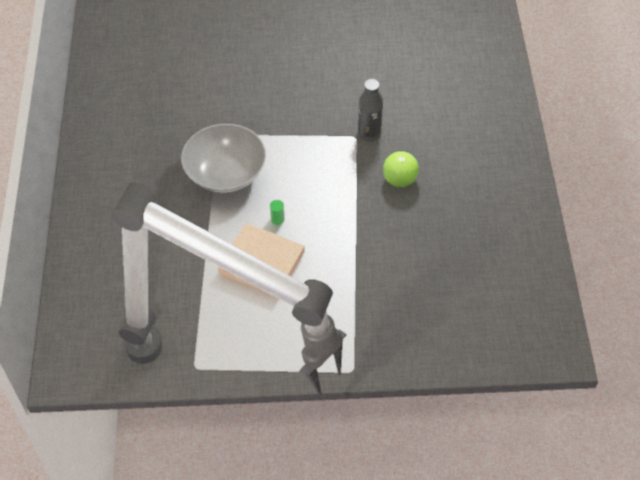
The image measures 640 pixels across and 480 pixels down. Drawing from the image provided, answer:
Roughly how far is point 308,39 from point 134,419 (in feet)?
3.953

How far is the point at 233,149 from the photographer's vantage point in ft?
7.976

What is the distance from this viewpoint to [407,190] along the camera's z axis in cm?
237.8

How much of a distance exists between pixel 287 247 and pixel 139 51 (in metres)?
0.704

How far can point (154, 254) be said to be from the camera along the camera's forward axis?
228.4cm

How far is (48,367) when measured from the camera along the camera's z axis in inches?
83.88

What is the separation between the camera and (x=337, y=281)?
2241 millimetres

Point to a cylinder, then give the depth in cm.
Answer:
(277, 212), 228.8 cm

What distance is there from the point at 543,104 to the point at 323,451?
150.7 cm

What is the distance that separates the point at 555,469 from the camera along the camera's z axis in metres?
2.993

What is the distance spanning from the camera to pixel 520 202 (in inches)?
92.78

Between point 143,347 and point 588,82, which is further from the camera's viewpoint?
point 588,82

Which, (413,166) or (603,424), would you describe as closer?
(413,166)

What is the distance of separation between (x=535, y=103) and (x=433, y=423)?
102.1cm

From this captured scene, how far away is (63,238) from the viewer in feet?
7.576

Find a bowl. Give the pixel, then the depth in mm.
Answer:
(224, 157), 2428 mm

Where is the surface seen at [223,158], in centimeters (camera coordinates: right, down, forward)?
(-21.6, -18.3, 242.7)

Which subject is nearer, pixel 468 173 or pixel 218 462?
pixel 468 173

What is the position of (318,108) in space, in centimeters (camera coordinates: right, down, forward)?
(-0.3, -30.6, 251.7)
